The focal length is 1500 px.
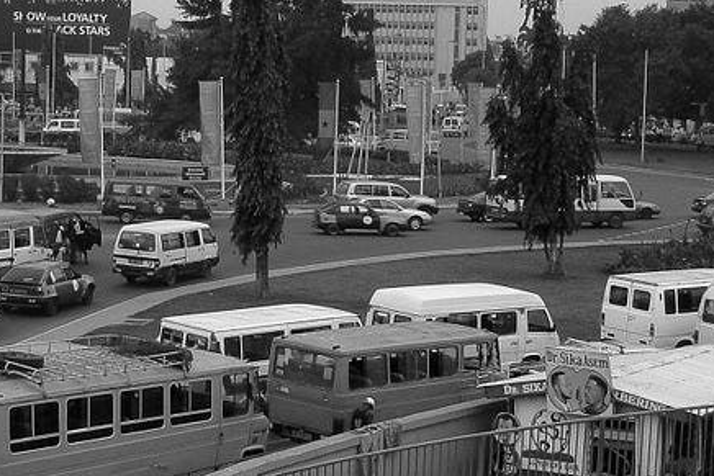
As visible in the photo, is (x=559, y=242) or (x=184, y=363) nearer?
(x=184, y=363)

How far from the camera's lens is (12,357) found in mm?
18534

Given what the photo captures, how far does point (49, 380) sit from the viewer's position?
17932 millimetres

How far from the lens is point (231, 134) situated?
38.5 metres

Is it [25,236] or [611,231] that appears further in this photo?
[611,231]

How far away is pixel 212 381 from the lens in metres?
19.7

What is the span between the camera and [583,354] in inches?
655

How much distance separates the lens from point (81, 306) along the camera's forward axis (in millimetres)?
36687

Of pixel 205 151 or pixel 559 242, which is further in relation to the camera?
pixel 205 151

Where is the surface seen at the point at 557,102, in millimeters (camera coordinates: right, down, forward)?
(5678, -3863, 43057)

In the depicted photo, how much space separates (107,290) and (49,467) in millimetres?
22050

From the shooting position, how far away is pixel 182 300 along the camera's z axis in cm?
3755

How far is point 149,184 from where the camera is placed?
54.8m

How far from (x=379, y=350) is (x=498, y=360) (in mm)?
2988

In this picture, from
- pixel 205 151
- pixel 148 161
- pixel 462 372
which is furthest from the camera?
pixel 148 161

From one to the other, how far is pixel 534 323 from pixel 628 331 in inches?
144

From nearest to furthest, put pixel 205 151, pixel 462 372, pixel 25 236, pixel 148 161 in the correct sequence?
pixel 462 372
pixel 25 236
pixel 205 151
pixel 148 161

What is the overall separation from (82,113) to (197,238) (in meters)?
16.2

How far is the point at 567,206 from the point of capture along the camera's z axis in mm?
43439

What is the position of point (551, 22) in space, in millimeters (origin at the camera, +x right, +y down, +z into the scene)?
(5361, -5992, 41970)

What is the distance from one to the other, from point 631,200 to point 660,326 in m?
29.4

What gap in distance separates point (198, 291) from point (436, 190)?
106 ft

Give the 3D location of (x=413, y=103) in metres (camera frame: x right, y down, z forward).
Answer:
(2.54, -6.08, 68.19)
